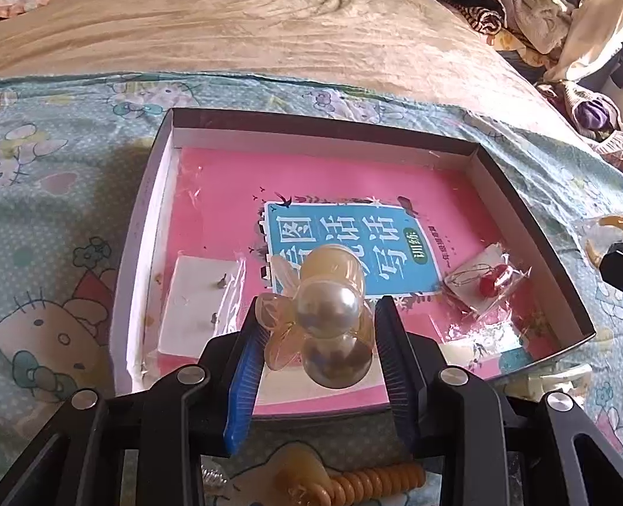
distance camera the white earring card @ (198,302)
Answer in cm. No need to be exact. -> 19
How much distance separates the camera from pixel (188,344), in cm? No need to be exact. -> 17
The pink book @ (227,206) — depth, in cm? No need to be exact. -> 25
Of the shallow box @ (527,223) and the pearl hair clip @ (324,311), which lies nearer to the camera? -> pearl hair clip
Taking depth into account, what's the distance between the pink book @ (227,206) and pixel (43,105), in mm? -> 248
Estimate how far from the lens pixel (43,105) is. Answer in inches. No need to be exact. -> 11
